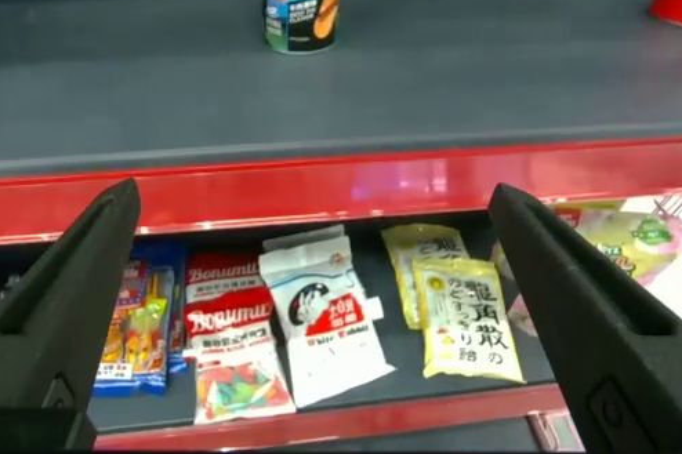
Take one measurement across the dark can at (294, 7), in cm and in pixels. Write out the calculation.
Actual size: about 6.1 cm
Edge pixels: (262, 7), (338, 7)
Size in the image = 338 - 262 = 76 px
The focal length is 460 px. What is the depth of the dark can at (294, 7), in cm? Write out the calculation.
Distance from the camera = focal length * actual size / size in the image = 460 * 6.1 / 76 = 36.9 cm
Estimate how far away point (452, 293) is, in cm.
67.2
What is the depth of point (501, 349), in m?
0.619
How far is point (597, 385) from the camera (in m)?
0.085
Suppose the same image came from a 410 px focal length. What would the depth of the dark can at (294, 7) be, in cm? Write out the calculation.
Distance from the camera = focal length * actual size / size in the image = 410 * 6.1 / 76 = 32.9 cm
